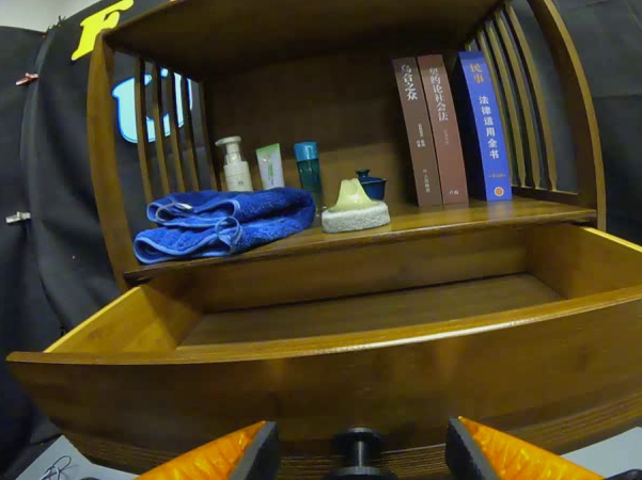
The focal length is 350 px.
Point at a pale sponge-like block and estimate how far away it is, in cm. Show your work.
Pixel: (355, 207)
Endpoints: (328, 207), (384, 202)
Size in the image = √((384 − 328)² + (207 − 202)²) = 56 px
Physical size ≈ 6.0 cm
Depth = focal length × physical size ÷ size in the image = 350 × 6.0 ÷ 56 = 37.5 cm
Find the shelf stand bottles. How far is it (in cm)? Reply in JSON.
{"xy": [234, 166], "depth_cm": 53.1}
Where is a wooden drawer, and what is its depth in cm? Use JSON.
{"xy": [376, 372], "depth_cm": 13.9}
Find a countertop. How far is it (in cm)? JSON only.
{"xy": [440, 220], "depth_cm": 35.0}
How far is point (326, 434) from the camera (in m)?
0.150
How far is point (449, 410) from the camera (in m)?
0.146
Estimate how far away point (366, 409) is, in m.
0.145
